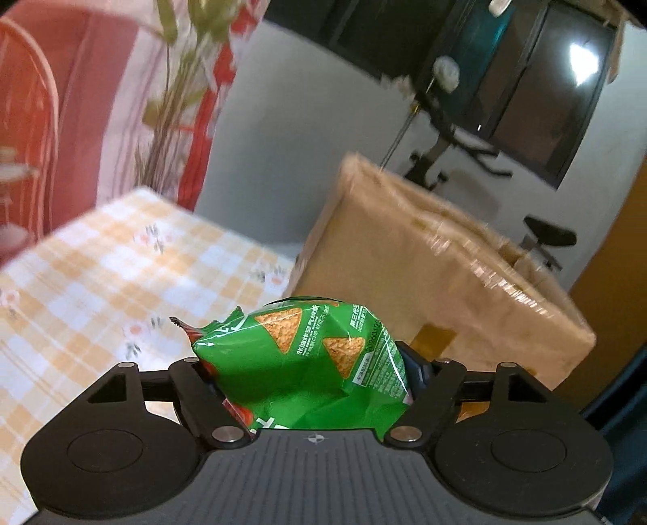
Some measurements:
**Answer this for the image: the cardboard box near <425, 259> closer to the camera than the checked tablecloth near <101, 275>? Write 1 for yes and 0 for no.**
1

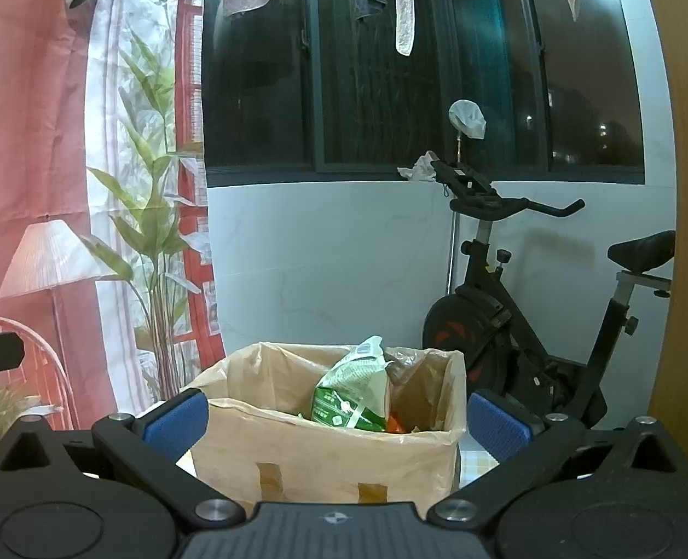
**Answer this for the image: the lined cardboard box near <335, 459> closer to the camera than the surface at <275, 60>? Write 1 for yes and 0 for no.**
1

